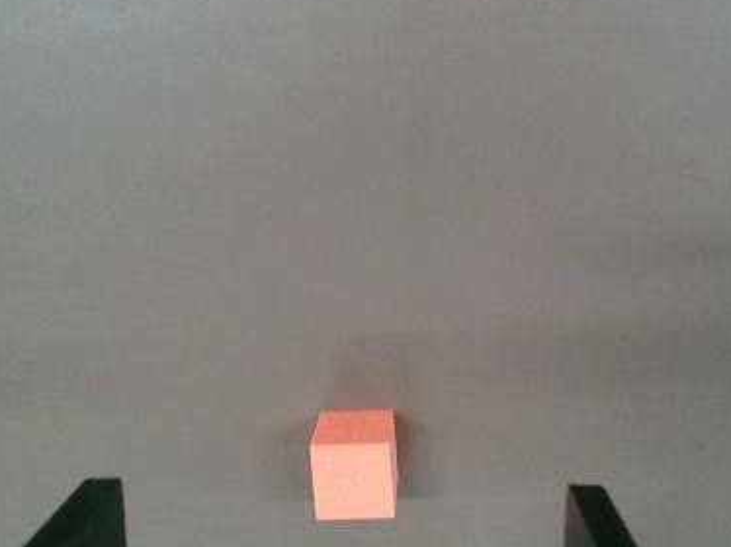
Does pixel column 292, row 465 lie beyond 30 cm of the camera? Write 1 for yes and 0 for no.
1

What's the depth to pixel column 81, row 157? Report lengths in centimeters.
It's 59.0 cm away.

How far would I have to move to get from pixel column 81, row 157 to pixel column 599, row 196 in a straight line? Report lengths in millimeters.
Approximately 400 mm.

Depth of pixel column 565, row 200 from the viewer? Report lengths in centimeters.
Close to 57.0 cm.

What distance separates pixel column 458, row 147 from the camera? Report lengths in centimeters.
The depth is 56.6 cm.

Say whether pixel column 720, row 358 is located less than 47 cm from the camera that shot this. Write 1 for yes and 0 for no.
0

